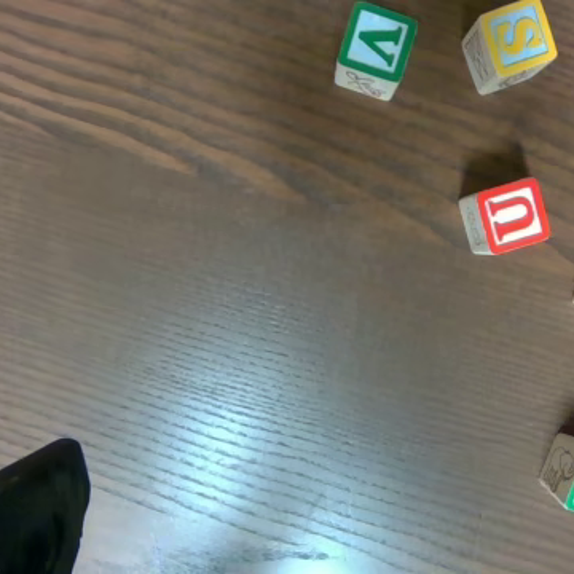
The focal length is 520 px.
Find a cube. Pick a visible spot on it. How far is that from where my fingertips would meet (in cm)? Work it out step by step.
Where the fingertips would meet: at (327, 471), depth: about 9.5 cm
Cube: at (383, 31), depth: about 23.2 cm
Ahead = object depth - fingertip depth = 23.2 - 9.5 = 13.7 cm
Right of the fingertips: about 2.4 cm
Down from the fingertips: about -14.9 cm
Total distance = sqrt(ahead^2 + right^2 + down^2) = sqrt(13.7^2 + 2.4^2 + (-14.9)^2) = 20.4 cm
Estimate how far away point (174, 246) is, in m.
0.27
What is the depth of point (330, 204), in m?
0.27
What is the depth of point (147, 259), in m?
0.27
